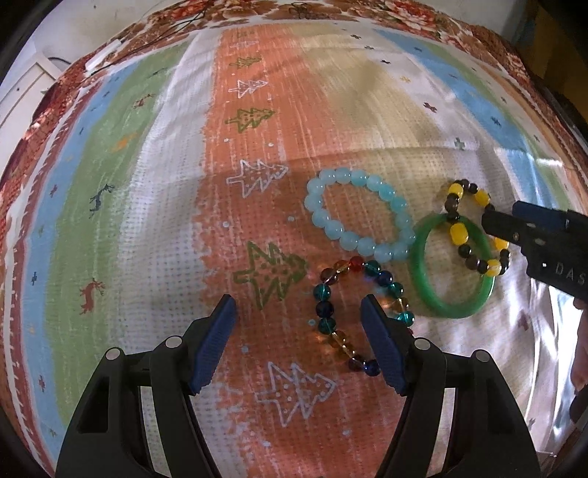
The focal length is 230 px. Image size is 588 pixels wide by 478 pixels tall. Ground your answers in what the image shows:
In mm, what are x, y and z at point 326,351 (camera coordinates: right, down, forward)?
(15, 57, 108)

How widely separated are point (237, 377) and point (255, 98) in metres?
0.223

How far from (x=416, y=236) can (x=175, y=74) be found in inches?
13.60

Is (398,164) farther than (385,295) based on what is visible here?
Yes

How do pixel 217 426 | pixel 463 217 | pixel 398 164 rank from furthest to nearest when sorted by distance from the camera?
pixel 398 164, pixel 463 217, pixel 217 426

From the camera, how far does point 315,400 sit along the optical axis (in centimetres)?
9.7

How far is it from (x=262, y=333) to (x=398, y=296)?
0.256ft

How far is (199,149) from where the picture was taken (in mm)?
157

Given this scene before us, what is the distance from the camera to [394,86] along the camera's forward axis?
0.637 ft

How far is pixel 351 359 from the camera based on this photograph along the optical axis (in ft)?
0.347

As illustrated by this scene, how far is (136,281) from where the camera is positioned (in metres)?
0.115

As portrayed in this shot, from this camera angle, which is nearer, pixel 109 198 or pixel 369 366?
pixel 369 366

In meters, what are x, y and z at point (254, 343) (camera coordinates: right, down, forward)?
(-0.023, 0.053, 0.109)

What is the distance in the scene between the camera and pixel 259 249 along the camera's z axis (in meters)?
0.128

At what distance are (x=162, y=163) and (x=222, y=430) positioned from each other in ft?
0.629

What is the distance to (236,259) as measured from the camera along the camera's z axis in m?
0.125

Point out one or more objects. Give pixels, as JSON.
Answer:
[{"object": "yellow-and-dark bead bracelet", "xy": [457, 233]}, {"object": "green bangle", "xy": [450, 307]}, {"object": "pale blue bead bracelet", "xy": [357, 214]}, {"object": "multicoloured glass bead bracelet", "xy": [324, 309]}]

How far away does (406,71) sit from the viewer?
216 millimetres
